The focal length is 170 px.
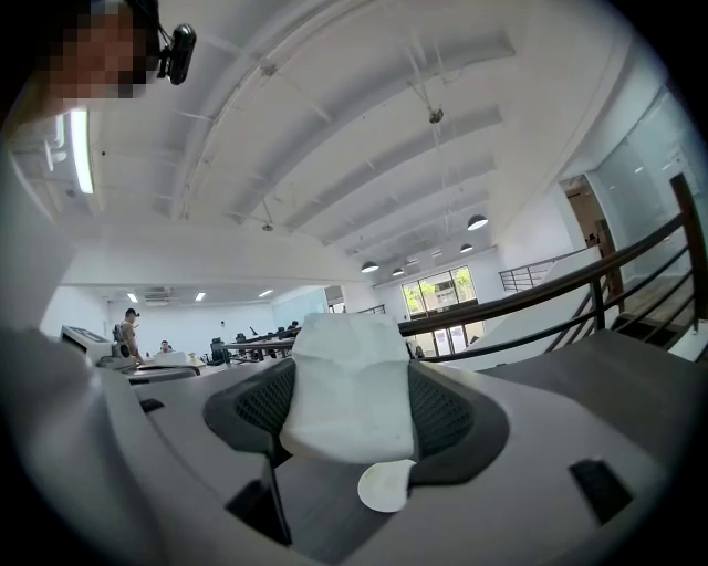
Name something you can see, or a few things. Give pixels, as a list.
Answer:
- plate (385,485)

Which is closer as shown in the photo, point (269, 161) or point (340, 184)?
point (269, 161)

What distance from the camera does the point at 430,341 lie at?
7970 millimetres

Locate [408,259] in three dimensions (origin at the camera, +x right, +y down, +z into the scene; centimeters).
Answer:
(233.3, -96.8, 698.1)

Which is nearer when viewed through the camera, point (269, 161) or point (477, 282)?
point (269, 161)

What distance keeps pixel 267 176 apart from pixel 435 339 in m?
9.24

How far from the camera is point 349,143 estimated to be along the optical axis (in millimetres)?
2446

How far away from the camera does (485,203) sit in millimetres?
4551

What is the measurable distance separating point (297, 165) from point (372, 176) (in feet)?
5.31

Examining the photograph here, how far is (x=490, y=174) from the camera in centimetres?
337.8

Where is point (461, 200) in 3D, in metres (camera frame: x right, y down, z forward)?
(3.475, -2.630, 4.579)

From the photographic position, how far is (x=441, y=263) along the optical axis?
21.686ft

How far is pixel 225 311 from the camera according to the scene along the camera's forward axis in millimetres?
5960

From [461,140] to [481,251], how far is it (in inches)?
192.67

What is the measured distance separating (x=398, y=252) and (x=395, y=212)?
2.62 metres

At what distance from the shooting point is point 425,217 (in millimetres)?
5241

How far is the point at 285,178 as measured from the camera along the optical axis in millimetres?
2579

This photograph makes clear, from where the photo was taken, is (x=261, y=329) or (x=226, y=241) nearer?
(x=226, y=241)
